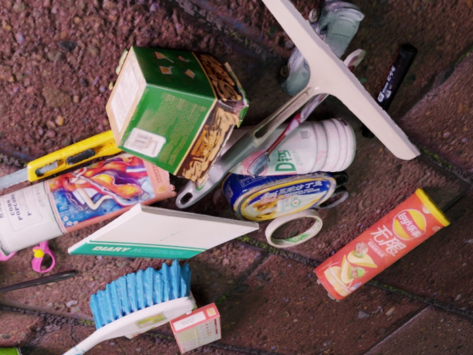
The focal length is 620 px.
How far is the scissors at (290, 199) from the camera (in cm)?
89.8
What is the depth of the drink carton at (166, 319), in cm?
96.8
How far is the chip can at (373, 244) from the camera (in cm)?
99.9
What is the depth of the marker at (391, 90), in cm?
78.7
